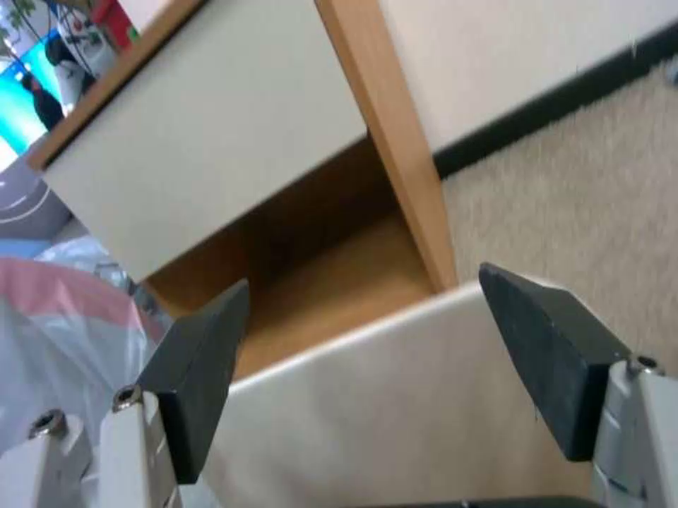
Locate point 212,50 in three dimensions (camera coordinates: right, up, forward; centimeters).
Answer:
(-12.0, 14.7, 32.4)

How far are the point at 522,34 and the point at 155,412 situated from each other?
0.698m

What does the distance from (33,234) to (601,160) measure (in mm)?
5029

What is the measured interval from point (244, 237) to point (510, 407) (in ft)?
2.050

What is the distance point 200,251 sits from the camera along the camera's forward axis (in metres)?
0.616

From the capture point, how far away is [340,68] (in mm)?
327

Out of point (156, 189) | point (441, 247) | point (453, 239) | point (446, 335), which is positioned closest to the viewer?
point (446, 335)

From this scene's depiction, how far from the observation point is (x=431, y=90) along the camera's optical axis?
25.83 inches

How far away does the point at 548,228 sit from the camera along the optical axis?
533mm

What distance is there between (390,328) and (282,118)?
215 millimetres

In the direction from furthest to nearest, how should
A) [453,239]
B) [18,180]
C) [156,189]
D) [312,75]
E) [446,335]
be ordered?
[18,180]
[453,239]
[156,189]
[312,75]
[446,335]

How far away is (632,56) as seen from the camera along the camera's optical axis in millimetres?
584

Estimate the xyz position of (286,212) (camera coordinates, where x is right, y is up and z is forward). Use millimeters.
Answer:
(-123, 78, 805)

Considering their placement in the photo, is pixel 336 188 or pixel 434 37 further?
pixel 336 188

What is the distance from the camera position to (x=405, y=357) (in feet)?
0.743

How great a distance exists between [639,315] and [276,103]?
17.62 inches

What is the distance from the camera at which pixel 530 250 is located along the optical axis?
530 millimetres

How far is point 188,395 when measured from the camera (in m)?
0.086

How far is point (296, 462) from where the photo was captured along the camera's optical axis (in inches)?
11.44

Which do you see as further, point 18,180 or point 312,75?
point 18,180

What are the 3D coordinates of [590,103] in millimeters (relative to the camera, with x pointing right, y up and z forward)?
(460, 212, 626)

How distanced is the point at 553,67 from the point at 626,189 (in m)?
0.218

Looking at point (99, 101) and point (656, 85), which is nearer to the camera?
point (99, 101)
